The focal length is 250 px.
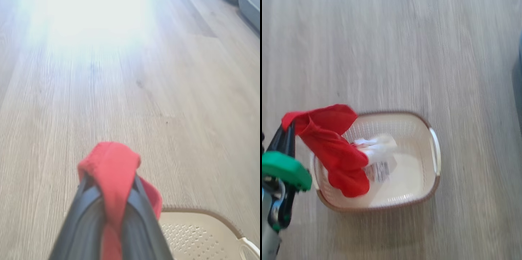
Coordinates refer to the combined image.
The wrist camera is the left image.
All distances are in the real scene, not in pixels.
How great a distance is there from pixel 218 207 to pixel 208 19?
120.5 centimetres

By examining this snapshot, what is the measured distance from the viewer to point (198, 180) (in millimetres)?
664

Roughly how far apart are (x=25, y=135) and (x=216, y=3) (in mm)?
1615

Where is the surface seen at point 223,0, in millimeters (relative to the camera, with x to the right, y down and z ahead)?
(656, -919, 1760)

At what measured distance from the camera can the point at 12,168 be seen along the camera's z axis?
0.574 meters

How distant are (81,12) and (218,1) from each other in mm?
1048

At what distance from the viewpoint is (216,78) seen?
40.43 inches

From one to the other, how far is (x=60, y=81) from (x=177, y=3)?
3.607 feet

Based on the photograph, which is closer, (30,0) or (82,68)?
(82,68)

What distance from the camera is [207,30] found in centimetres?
135.9

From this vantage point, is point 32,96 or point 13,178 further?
point 32,96

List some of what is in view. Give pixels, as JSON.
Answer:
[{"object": "red cloth", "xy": [109, 177]}]

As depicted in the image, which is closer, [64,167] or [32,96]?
[64,167]

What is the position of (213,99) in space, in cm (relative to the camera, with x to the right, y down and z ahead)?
(30.1, -11.3, 92.7)

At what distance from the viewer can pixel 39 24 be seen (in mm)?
1029

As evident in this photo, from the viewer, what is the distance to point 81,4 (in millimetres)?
1254

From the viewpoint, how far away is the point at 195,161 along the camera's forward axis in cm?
70.6

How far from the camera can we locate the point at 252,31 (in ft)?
4.792
